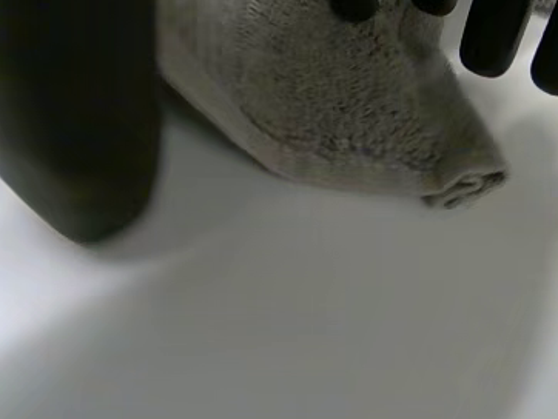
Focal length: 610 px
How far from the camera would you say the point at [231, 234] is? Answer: ~126 mm.
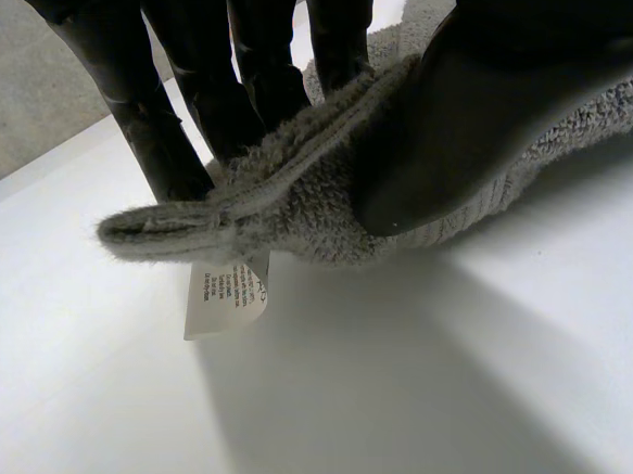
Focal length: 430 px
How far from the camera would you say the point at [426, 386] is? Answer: ~165 mm.
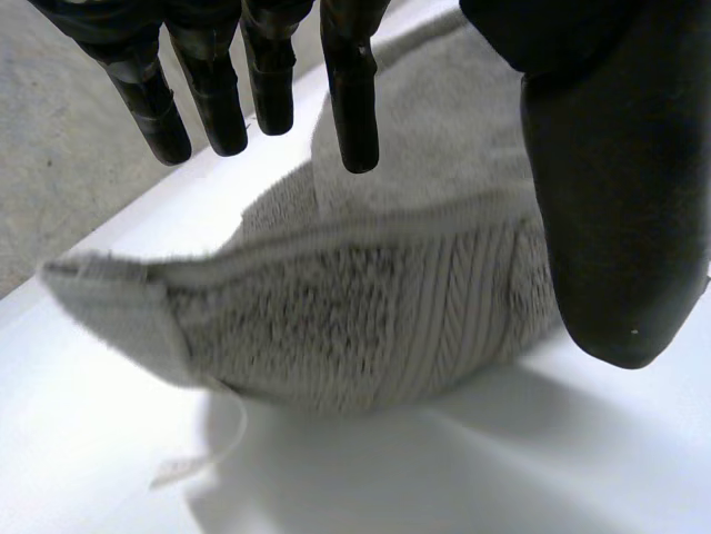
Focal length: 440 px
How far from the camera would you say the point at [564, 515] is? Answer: ~146 mm.
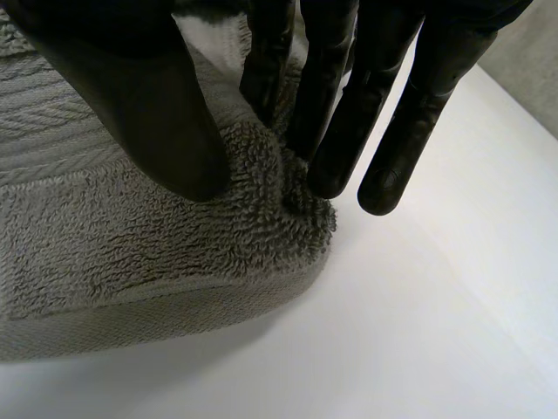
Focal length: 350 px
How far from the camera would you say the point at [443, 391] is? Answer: ~204 mm.
